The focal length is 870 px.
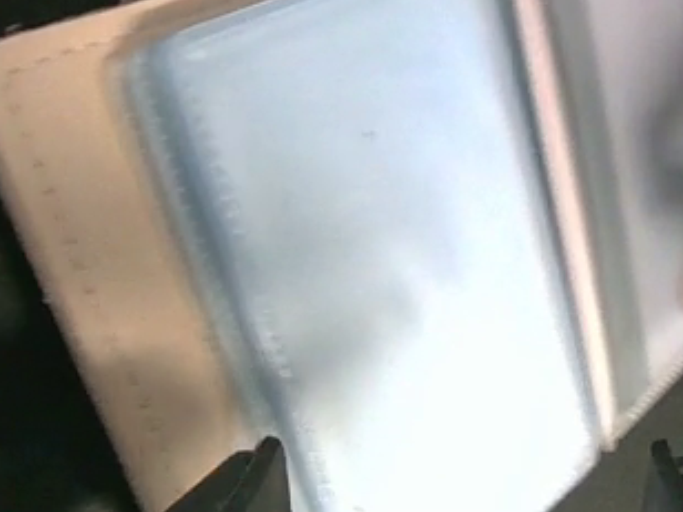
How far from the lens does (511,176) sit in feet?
0.456

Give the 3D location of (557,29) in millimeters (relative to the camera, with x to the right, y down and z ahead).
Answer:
(37, -39, 145)

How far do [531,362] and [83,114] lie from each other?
0.084 meters

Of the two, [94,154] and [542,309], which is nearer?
[94,154]

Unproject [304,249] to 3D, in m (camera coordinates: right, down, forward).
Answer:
(-0.004, -0.001, 0.116)

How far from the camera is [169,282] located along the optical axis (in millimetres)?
105

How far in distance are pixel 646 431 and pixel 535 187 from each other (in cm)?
7.2

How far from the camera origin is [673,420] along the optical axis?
0.624 feet

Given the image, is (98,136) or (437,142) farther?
(437,142)

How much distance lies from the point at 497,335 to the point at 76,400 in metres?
0.065

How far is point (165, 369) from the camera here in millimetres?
107

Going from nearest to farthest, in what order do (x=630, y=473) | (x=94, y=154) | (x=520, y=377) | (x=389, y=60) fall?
(x=94, y=154) → (x=389, y=60) → (x=520, y=377) → (x=630, y=473)

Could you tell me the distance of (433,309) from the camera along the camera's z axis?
13.1 cm

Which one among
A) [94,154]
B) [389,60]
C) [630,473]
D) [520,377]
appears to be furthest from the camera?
[630,473]

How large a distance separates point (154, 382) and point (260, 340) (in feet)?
0.046

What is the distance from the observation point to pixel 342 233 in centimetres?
11.9

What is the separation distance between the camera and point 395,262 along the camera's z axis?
4.92 inches

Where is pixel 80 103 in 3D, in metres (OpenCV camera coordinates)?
(-0.028, -0.017, 0.098)

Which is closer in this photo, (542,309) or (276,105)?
(276,105)

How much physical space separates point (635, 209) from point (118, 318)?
10.3 cm

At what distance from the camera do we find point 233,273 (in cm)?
10.9

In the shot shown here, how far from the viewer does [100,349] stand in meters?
0.102
